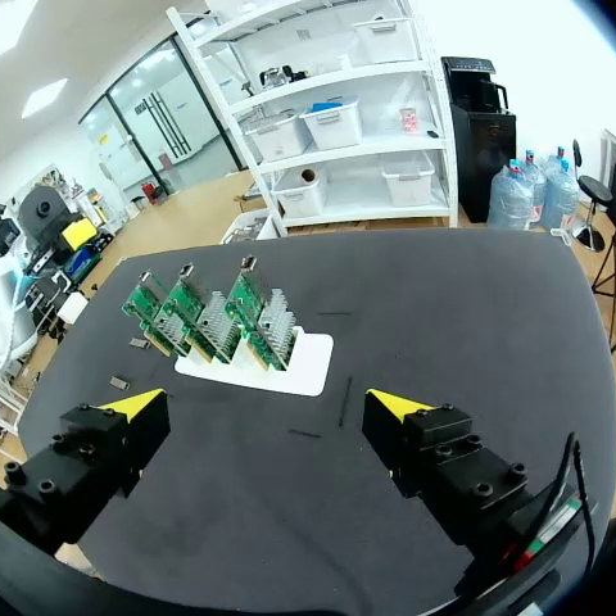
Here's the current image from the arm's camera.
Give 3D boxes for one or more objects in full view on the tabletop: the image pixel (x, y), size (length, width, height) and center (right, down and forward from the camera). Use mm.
- small grey metal piece: [276, 324], [49, 13, 96], [-22, 32, 290] mm

